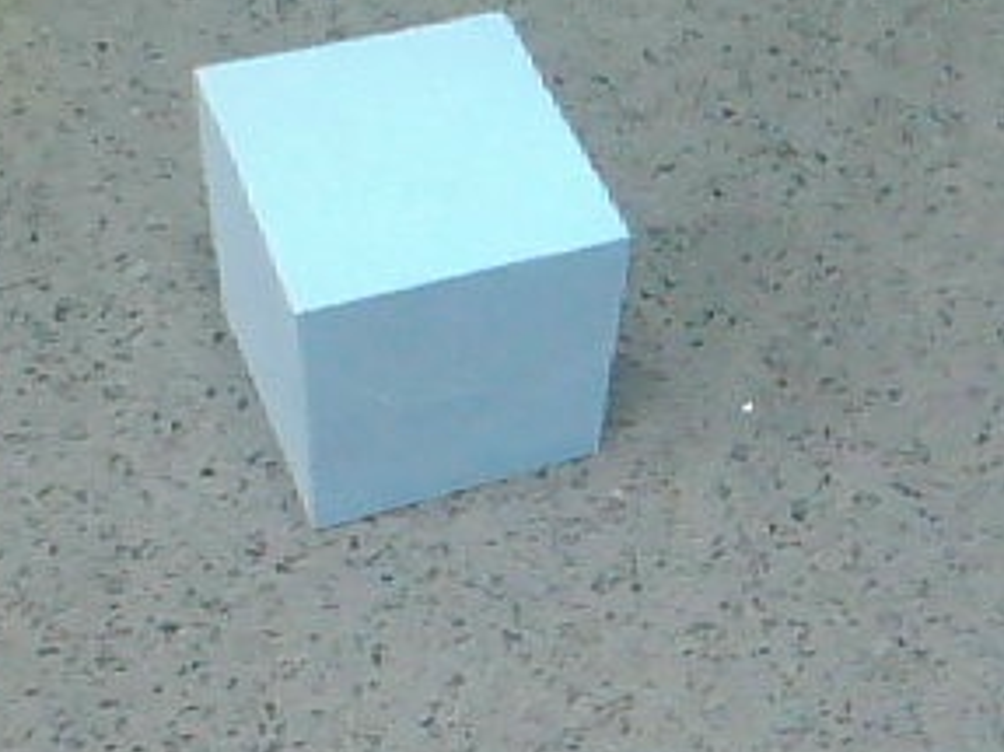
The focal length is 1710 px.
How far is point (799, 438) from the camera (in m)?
0.352
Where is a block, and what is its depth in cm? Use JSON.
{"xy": [421, 239], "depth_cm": 28.7}
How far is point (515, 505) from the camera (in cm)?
33.6
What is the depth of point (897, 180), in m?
0.396
